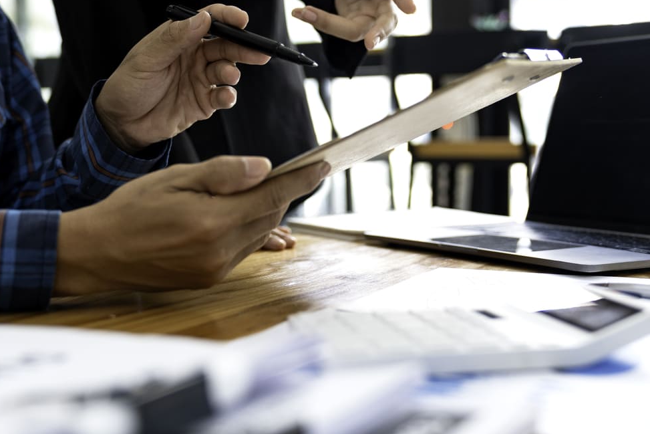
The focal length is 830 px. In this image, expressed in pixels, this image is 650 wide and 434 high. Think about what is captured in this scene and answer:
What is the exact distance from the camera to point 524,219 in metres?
1.08

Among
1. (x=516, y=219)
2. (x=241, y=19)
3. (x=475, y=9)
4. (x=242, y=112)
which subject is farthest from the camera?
(x=475, y=9)

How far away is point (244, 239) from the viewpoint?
61cm

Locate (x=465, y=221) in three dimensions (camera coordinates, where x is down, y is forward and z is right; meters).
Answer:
(0.01, 1.07, 0.18)

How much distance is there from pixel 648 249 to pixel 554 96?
0.99 ft

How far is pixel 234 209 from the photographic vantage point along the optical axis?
0.57m

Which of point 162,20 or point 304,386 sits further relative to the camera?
point 162,20

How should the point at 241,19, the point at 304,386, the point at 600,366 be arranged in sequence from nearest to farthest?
the point at 304,386 < the point at 600,366 < the point at 241,19

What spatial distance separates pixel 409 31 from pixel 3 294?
12.8 ft

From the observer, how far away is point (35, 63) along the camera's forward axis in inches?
182

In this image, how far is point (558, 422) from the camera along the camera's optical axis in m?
0.36

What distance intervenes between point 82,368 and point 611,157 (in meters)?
0.80

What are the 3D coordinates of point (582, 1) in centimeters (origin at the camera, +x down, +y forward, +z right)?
(-99, 383, 118)

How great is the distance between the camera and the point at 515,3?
13.7 ft

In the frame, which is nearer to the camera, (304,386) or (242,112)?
(304,386)

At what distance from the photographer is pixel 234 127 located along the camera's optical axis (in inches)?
51.2

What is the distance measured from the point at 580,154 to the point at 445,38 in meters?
1.93

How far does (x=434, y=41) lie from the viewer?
2883 mm

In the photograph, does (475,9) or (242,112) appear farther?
(475,9)

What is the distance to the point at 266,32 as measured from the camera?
4.39 feet

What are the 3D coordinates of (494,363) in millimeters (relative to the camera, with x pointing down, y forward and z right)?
(73, 415, 85)

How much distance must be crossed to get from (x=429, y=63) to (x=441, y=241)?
212 centimetres

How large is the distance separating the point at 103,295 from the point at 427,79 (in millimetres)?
3298
